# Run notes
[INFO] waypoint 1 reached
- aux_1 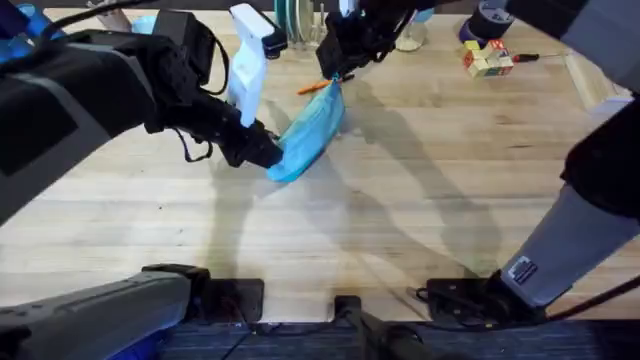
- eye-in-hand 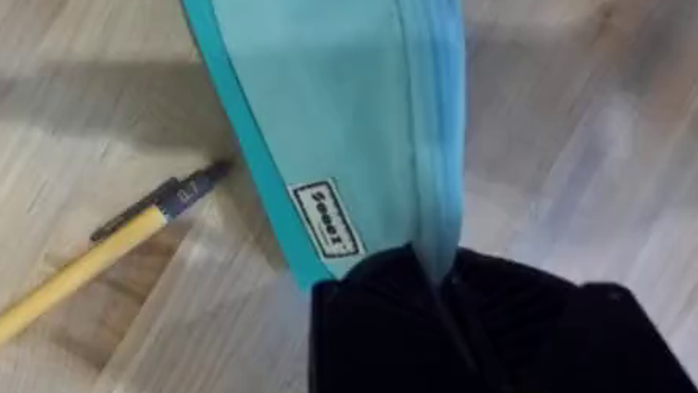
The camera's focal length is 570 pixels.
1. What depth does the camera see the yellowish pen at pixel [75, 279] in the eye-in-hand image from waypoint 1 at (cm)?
approx. 22.6 cm
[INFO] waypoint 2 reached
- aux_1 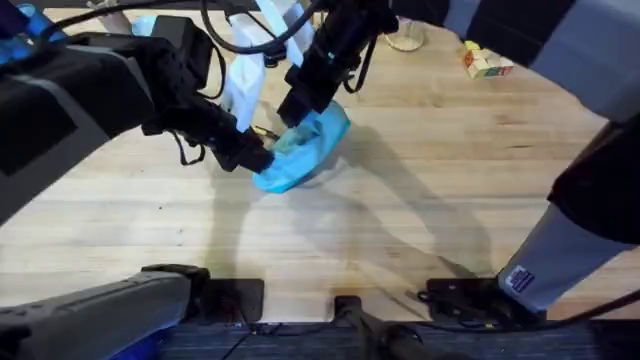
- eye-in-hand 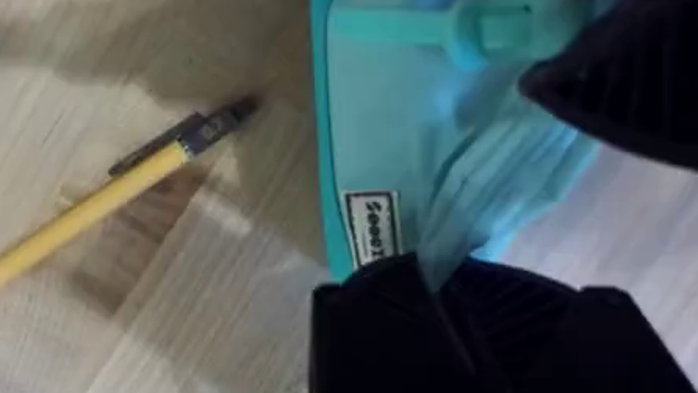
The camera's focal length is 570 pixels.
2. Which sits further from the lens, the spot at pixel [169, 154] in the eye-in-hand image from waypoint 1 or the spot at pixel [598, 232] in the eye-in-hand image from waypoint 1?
the spot at pixel [598, 232] in the eye-in-hand image from waypoint 1
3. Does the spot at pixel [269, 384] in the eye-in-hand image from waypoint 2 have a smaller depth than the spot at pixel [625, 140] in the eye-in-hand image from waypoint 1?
yes
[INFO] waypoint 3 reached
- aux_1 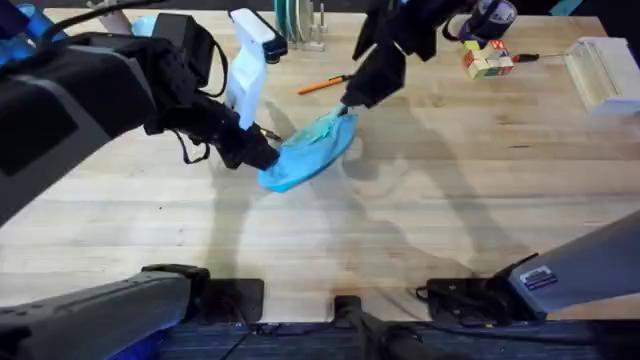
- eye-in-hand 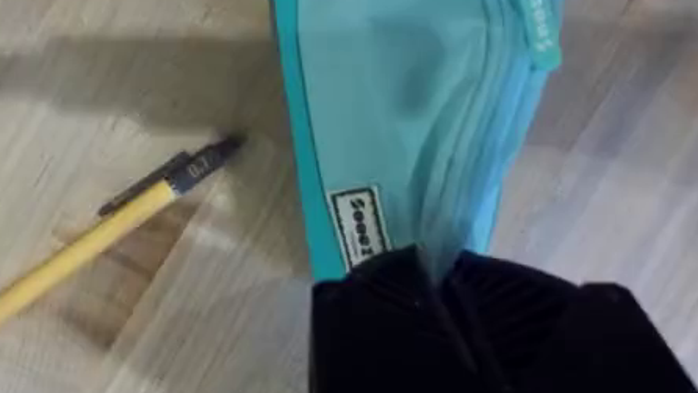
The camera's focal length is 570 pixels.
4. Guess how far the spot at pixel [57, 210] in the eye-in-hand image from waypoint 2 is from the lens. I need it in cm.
approx. 22.2 cm
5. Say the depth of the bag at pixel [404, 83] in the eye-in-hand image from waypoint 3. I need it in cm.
approx. 20.2 cm
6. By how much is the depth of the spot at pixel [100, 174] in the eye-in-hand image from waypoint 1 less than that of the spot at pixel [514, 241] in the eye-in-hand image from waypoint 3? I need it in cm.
5.1 cm
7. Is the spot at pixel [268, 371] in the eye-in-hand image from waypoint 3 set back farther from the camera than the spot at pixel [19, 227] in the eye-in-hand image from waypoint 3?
yes
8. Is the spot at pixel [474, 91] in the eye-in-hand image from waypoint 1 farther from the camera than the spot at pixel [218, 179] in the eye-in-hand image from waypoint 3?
yes
